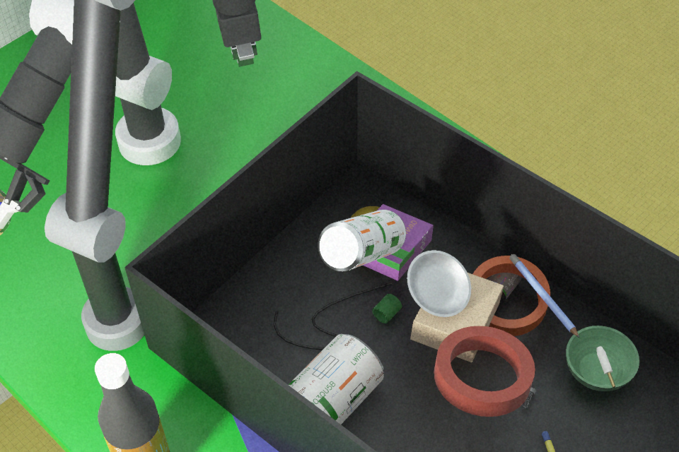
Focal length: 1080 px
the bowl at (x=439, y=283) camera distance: 1.24 m
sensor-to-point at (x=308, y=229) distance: 1.42 m
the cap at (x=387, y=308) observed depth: 1.32 m
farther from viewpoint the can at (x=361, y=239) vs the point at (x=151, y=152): the point at (x=151, y=152)
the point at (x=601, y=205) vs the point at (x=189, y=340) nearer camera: the point at (x=189, y=340)
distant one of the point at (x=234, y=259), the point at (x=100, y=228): the point at (x=234, y=259)
